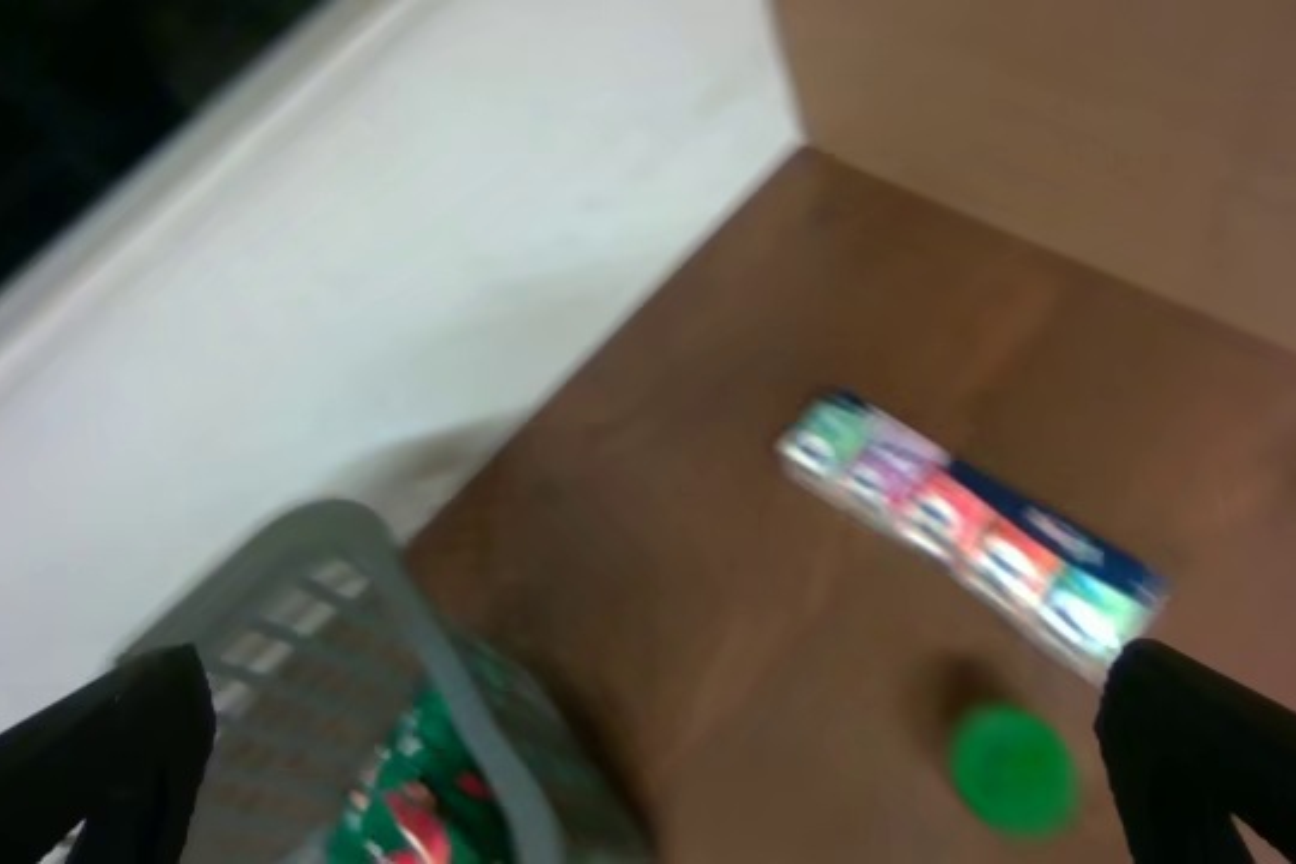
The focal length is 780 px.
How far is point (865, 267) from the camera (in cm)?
74.6
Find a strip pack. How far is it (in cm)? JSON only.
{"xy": [970, 531], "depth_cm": 53.4}
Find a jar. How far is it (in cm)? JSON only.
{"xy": [1014, 764], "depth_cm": 44.0}
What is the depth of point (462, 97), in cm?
58.0
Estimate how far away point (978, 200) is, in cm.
70.6
